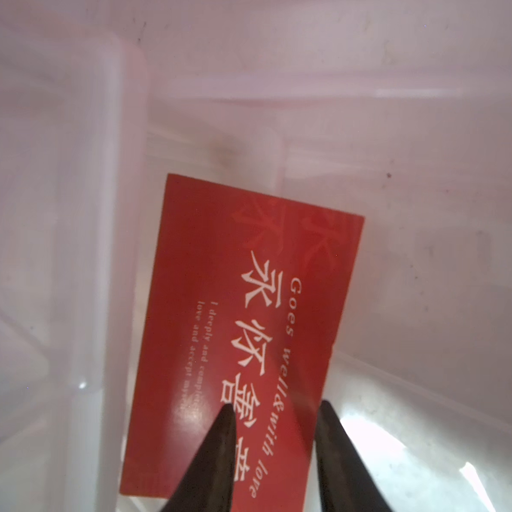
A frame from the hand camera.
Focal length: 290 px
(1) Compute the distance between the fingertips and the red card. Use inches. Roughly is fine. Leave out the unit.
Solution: 2
